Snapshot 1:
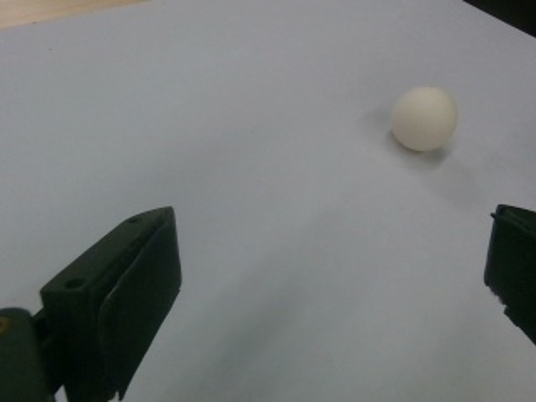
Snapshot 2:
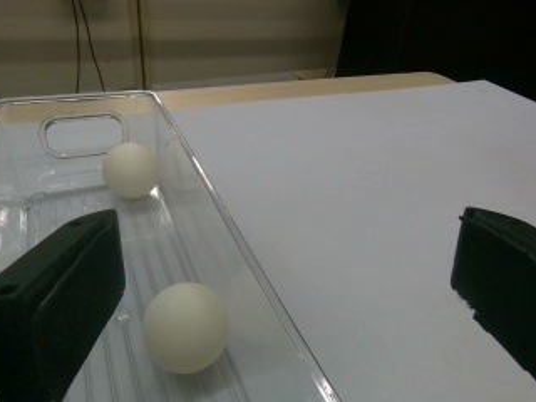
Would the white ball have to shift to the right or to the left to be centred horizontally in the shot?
right

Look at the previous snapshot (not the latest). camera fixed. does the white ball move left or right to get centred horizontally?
left

